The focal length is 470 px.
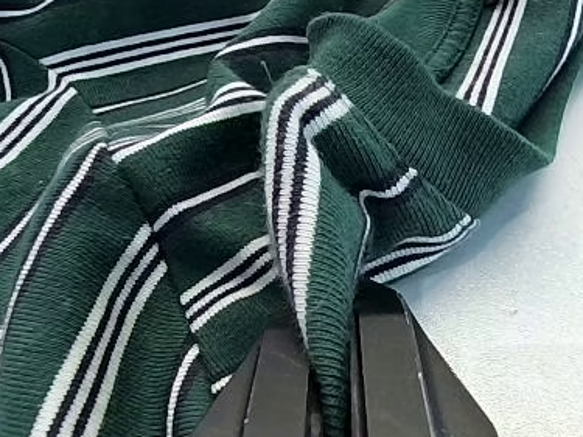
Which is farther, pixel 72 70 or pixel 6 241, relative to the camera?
pixel 72 70

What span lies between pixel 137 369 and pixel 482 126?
8.9 centimetres

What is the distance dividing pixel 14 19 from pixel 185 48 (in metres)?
0.066

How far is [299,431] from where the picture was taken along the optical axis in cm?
5.7

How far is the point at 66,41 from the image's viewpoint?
18.6cm

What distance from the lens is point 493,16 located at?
136 mm

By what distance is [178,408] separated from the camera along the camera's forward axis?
0.087 meters

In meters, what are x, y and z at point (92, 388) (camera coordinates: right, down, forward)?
(-0.037, 0.031, 0.085)

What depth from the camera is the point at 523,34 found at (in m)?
0.131

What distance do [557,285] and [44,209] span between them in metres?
0.119

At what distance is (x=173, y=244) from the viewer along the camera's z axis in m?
0.107

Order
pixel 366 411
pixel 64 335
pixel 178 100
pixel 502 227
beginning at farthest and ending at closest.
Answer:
pixel 178 100, pixel 502 227, pixel 64 335, pixel 366 411

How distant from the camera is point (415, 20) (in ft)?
0.447

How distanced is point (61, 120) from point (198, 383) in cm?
10.4

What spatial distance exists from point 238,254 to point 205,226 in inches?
0.40

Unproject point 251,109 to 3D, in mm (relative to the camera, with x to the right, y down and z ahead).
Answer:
(-9, -25, 115)

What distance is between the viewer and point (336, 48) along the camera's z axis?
10.7 cm

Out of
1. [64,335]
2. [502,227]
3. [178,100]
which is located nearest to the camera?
[64,335]

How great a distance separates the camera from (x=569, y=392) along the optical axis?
9.4cm

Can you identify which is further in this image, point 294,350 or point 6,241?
point 6,241

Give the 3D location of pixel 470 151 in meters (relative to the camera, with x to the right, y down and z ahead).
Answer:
(0.040, -0.015, 0.105)

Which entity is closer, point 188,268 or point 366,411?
point 366,411

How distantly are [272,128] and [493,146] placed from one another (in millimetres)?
50
